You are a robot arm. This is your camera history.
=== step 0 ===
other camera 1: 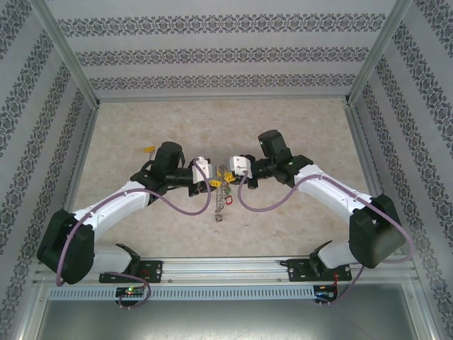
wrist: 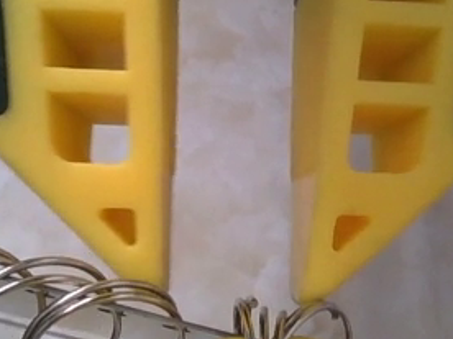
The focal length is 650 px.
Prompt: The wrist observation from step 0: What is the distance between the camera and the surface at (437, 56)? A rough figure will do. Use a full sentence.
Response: From where the picture was taken, the surface at (437, 56) is about 9 centimetres away.

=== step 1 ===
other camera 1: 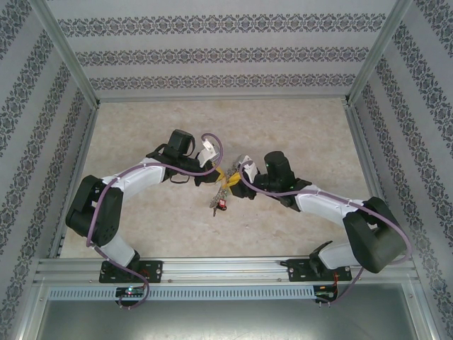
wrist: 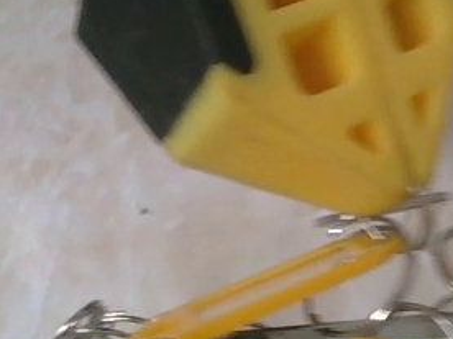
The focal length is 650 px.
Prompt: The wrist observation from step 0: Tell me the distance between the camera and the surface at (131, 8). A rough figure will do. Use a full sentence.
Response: The distance between the lens and the surface at (131, 8) is 8 centimetres.

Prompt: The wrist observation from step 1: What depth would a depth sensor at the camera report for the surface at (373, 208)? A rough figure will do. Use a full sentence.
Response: The surface at (373, 208) sits 11 centimetres from the camera.

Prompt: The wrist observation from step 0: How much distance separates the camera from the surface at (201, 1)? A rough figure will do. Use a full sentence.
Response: The surface at (201, 1) has a depth from the camera of 37 centimetres.

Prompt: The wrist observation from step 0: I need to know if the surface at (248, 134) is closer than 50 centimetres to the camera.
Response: Yes.

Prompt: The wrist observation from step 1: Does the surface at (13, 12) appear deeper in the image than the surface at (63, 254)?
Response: Yes.

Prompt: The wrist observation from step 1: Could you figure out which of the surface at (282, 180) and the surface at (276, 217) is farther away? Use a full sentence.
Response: Out of the surface at (282, 180) and the surface at (276, 217), the one further from the camera is the surface at (276, 217).

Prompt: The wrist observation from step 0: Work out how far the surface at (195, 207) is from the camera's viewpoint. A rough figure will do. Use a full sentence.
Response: From where the picture was taken, the surface at (195, 207) is about 30 centimetres away.

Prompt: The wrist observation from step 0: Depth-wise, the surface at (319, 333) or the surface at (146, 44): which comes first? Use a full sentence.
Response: Of the surface at (319, 333) and the surface at (146, 44), the camera is closer to the surface at (146, 44).

